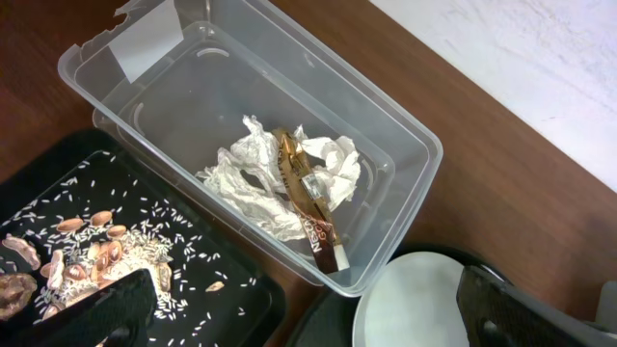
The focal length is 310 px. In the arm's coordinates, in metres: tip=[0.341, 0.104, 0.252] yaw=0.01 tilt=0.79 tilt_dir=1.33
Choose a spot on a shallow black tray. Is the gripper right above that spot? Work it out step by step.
Shallow black tray: pixel (89, 158)
Where the gripper would land: (248, 274)
Offset right in the picture ≈ -0.175 m
Offset up in the picture ≈ 0.115 m
Picture right, in the arm's axes = (cos(yaw), sin(yaw)) = (cos(0.01), sin(0.01)) = (1.000, 0.010)
Picture up, in the arm's axes = (-sin(yaw), cos(yaw)) = (-0.010, 1.000)
Move = offset right × picture right + offset up × picture up = -0.175 × (1.000, 0.010) + 0.115 × (-0.010, 1.000) = (-0.176, 0.113) m
Goal = tip + move = (0.341, 0.104) + (-0.176, 0.113) = (0.165, 0.217) m
Length of the move = √((-0.176)² + 0.113²) = 0.209 m
Lined up (within 0.02 m)? 0.209 ≥ 0.02, so no
